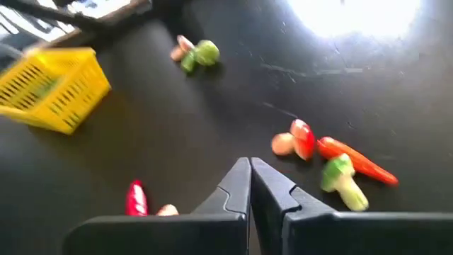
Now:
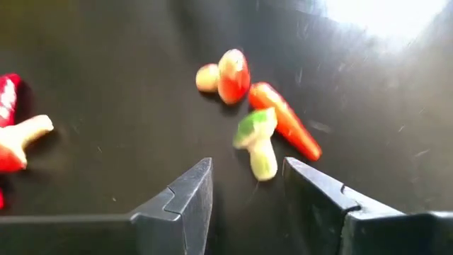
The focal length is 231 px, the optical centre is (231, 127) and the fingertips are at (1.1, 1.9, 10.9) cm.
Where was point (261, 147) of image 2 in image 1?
[350, 185]
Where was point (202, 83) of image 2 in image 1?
[278, 149]
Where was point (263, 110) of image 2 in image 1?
[339, 157]
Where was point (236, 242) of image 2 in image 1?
out of view
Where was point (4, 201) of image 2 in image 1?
out of view
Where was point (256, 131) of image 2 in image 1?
[343, 173]
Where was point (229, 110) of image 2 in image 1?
[305, 165]
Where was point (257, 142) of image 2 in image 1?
[345, 181]
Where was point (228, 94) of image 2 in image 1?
[304, 152]
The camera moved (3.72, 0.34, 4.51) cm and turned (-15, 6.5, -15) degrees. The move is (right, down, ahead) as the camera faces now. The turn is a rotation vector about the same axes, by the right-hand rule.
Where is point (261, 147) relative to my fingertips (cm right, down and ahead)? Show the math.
In image 1: (350, 185)
Lens distortion: small
With the camera's turn undone = (350, 185) rotated by (15, -6.5, 15) degrees = (305, 146)
Parallax in x = 305 - 261 = 44 px
Pixels from centre = 305 - 231 = 74 px
Depth = (focal length * move right - pixels from centre * move ahead) / parallax = (231 * 3.72 - 74 * 4.51) / 44 = (859.32 - 333.74) / 44 = 525.58 / 44 = 11.9 cm
Right of the camera = (x - centre x) * depth / focal length = (261 - 231) * 11.9 / 231 = 1.5 cm
Down from the camera = (y - centre y) * depth / focal length = (147 - 127) * 11.9 / 231 = 1.0 cm
Offset = (right, down, depth) - fingertips = (1.5, 1.0, 11.9) - (1.1, 1.9, 10.9) = (0.4, -0.9, 1.0) cm
Between the fingers? maybe
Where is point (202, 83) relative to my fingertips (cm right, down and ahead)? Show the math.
In image 1: (278, 149)
Lens distortion: small
With the camera's turn undone = (278, 149) rotated by (15, -6.5, 15) degrees = (252, 97)
Parallax in x = 252 - 202 = 50 px
Pixels from centre = 252 - 231 = 21 px
Depth = (focal length * move right - pixels from centre * move ahead) / parallax = (231 * 3.72 - 21 * 4.51) / 50 = (859.32 - 94.71) / 50 = 764.61 / 50 = 15.3 cm
Right of the camera = (x - centre x) * depth / focal length = (202 - 231) * 15.3 / 231 = -1.9 cm
Down from the camera = (y - centre y) * depth / focal length = (83 - 127) * 15.3 / 231 = -2.9 cm
Offset = (right, down, depth) - fingertips = (-1.9, -2.9, 15.3) - (1.1, 1.9, 10.9) = (-3.0, -4.8, 4.4) cm
Between the fingers? no
